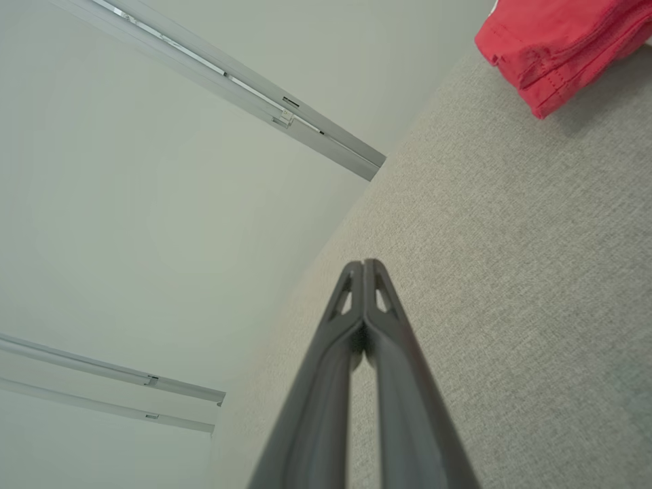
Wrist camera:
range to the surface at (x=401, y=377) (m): 0.066
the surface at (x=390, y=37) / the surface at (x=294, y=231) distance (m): 0.486
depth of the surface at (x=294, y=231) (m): 0.876
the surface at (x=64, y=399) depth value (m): 1.032
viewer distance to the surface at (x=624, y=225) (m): 0.147
